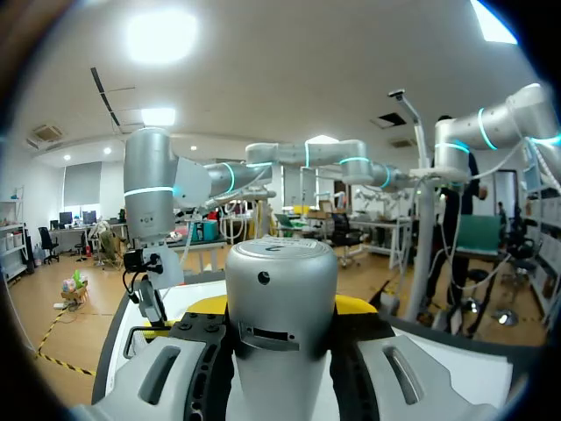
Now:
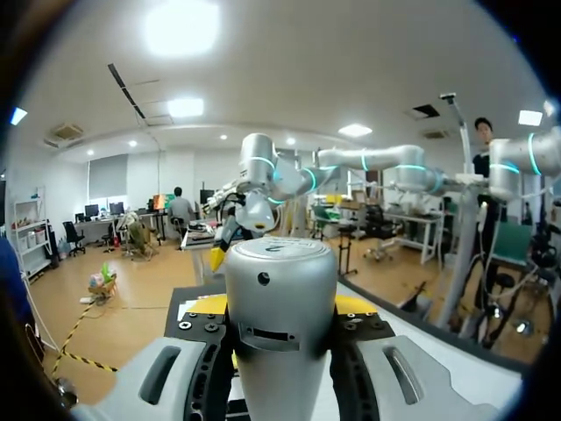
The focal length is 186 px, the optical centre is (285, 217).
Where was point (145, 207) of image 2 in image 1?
[117, 217]
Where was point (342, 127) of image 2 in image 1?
[311, 137]
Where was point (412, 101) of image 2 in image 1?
[375, 109]
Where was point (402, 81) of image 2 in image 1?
[367, 90]
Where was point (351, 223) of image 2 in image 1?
[315, 230]
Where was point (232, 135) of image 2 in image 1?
[202, 146]
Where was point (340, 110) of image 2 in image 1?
[307, 121]
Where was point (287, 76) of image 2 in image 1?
[255, 87]
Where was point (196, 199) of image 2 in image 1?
hidden
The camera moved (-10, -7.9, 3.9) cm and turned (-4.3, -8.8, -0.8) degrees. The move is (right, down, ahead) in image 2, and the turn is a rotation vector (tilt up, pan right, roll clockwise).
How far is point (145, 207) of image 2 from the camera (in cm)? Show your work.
Match in image 1: (117, 217)
Lens distortion: too large to triangulate
Depth: about 376.5 cm
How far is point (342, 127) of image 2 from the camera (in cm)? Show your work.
Match in image 1: (311, 137)
Lens distortion: too large to triangulate
Depth: about 370.2 cm
